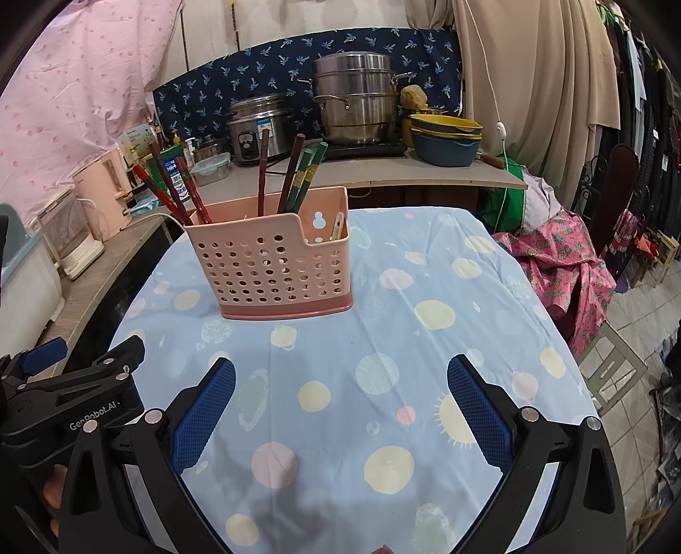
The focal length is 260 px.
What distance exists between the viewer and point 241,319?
338 mm

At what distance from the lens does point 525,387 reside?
0.230 m

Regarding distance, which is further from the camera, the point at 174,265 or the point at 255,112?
the point at 255,112

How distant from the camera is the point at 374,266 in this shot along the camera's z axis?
1.319 ft

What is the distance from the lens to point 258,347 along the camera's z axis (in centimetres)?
30.5

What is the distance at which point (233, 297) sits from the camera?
0.319 meters

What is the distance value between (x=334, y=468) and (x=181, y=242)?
0.552 meters

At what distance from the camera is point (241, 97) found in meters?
0.891

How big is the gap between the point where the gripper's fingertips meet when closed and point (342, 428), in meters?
0.140

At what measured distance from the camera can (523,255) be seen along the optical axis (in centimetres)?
73.3

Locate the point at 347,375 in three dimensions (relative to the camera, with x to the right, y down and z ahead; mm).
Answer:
(5, 94, 271)

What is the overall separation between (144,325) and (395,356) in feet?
1.243

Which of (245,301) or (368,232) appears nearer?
(245,301)

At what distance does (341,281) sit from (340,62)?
0.699m

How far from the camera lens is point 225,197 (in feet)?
2.172

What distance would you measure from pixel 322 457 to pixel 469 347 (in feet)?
0.659

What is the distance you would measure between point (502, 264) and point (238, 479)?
1.547ft

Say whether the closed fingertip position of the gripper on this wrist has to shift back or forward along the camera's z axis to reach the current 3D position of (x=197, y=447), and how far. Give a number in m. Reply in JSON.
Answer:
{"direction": "back", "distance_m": 0.067}

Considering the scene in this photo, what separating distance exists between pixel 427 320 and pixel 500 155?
108.8 centimetres

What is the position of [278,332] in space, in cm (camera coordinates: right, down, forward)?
(-8.0, 5.7, 31.9)

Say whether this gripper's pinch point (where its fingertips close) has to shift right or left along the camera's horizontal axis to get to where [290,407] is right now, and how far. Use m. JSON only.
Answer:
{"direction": "left", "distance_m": 0.055}

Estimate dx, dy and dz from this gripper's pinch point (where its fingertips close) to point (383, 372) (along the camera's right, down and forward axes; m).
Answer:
(0.043, 0.055, 0.141)

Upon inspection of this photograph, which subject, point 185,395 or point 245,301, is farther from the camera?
point 245,301

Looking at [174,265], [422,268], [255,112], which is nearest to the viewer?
[422,268]

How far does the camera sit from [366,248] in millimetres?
439

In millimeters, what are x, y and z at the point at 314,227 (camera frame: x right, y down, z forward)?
(-35, -74, 326)

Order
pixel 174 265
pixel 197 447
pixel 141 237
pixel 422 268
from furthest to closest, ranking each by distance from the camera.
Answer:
pixel 141 237 → pixel 174 265 → pixel 422 268 → pixel 197 447
